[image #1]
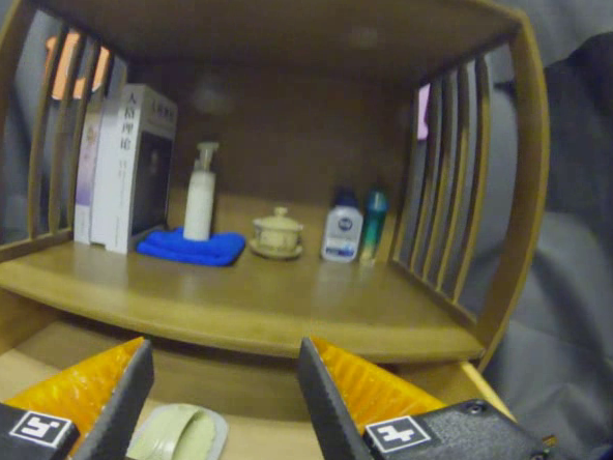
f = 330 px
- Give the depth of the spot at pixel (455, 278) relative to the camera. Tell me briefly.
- Roughly 0.378 metres from the viewpoint.
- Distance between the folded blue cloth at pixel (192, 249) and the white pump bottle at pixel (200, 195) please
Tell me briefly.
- 0.122 metres or so.
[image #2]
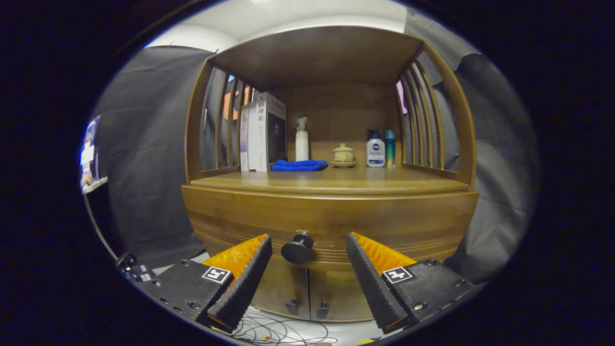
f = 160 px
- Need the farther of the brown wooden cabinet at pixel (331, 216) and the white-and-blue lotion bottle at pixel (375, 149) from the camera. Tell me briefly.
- The white-and-blue lotion bottle.
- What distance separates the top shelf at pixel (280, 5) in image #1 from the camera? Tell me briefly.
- Depth: 0.305 metres.
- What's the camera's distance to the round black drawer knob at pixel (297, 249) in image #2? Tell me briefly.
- About 0.163 metres from the camera.
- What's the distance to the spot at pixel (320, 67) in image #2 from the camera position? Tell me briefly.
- 0.368 metres from the camera.
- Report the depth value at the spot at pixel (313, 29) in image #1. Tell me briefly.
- That's 0.364 metres.
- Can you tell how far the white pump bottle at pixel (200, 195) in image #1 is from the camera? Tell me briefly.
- The depth is 0.511 metres.
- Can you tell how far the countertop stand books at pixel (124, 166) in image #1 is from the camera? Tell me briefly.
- The camera is 0.390 metres from the countertop stand books at pixel (124, 166) in image #1.
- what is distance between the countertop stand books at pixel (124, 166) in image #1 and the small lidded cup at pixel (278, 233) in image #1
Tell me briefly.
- They're about 0.252 metres apart.
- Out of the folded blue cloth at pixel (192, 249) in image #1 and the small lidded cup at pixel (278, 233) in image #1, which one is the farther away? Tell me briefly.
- The small lidded cup is more distant.
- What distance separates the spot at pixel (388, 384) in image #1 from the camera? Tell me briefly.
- 0.108 metres.
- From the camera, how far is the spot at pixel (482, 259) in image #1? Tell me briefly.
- Maybe 0.835 metres.
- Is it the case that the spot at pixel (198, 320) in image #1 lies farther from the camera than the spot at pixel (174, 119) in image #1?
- No
